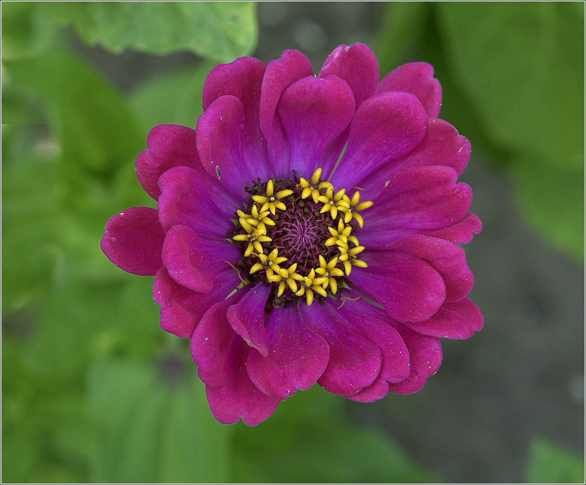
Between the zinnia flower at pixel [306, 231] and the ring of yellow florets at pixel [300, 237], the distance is 0.2cm.
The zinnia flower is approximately 6.8cm in width.
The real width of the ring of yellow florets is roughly 2.6cm.
